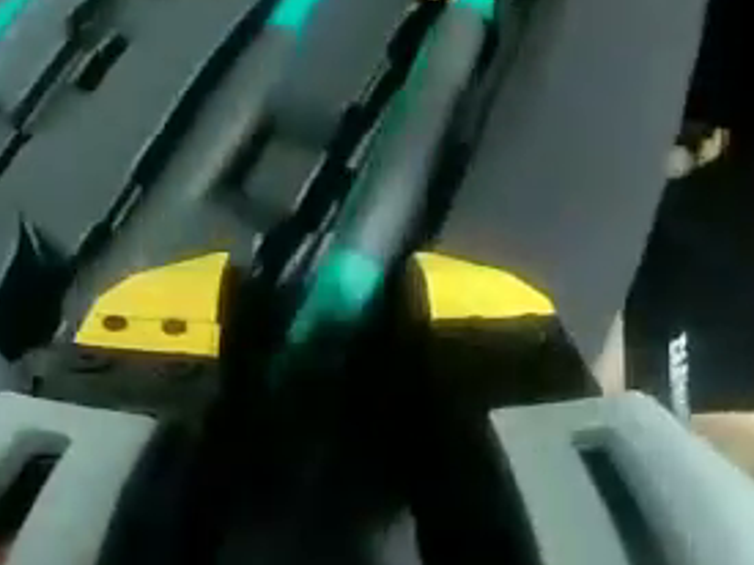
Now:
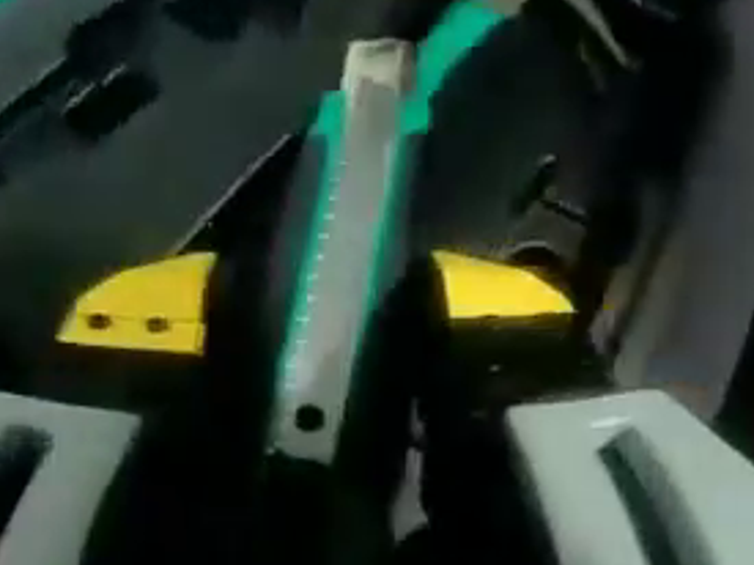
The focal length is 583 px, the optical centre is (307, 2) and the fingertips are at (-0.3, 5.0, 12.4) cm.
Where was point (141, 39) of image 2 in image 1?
[116, 8]
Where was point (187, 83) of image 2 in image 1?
[151, 28]
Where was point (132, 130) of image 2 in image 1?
[115, 71]
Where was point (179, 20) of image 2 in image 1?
out of view
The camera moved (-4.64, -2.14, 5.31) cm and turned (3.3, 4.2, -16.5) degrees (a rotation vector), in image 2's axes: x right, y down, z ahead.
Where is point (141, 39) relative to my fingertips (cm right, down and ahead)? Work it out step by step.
Match in image 1: (116, 8)
Lens distortion: too large to triangulate
Depth ≈ 19.2 cm
Right of the camera ≈ -5.7 cm
Down from the camera ≈ 1.3 cm
Offset = (right, down, depth) - fingertips = (-5.7, 1.3, 19.2) - (-0.3, 5.0, 12.4) = (-5.4, -3.7, 6.8) cm
Between the fingers? no
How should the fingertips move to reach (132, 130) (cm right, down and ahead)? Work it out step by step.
Match in image 1: (115, 71)
Lens distortion: small
With the camera's turn undone = (115, 71) rotated by (-3.3, -4.2, 16.5) degrees = (48, 41)
Shift in y = 41 - 130 = -89 px
Pixels from centre = 41 - 2 = 39 px
Depth = (focal length × move down - pixels from centre × move ahead) / shift = (583 × (-2.14) - 39 × 5.31) / (-89) = (-1247.62 - 207.09) / (-89) = -1454.71 / (-89) = 16.3 cm
Right of the camera ≈ -5.2 cm
Down from the camera ≈ 3.8 cm
Offset = (right, down, depth) - fingertips = (-5.2, 3.8, 16.3) - (-0.3, 5.0, 12.4) = (-4.9, -1.2, 3.9) cm
Between the fingers? no
